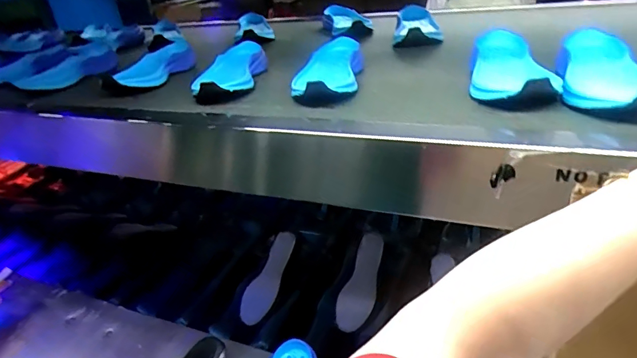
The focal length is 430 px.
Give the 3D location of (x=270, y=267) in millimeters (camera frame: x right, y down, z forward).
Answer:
(-104, 192, 924)

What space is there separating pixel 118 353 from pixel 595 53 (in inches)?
35.37

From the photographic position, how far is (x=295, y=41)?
1.101 meters

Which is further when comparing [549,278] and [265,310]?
[265,310]

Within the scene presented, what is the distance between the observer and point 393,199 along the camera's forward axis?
1.008 metres

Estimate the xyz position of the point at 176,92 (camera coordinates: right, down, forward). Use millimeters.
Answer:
(-281, -172, 848)

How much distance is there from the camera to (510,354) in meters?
0.237

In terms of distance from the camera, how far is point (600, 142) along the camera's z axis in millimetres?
433

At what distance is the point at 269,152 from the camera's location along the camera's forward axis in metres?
0.703

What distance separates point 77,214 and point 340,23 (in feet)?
2.873

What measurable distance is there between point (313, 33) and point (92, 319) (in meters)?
0.854

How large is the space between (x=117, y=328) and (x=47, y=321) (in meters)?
0.173

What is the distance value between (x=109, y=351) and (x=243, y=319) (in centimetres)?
24.7

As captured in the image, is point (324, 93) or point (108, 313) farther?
point (108, 313)

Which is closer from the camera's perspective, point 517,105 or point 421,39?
point 517,105

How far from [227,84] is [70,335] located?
58.5 cm

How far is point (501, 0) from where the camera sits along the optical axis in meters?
1.474

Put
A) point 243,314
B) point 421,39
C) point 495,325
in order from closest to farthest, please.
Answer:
point 495,325, point 421,39, point 243,314

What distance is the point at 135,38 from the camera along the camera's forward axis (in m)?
1.318

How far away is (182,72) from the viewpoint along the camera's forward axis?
88.1 centimetres

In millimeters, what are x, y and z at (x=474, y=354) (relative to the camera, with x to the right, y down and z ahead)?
(82, 92, 225)

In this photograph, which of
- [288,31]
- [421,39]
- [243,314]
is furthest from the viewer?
[288,31]

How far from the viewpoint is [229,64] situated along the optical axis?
2.467 ft
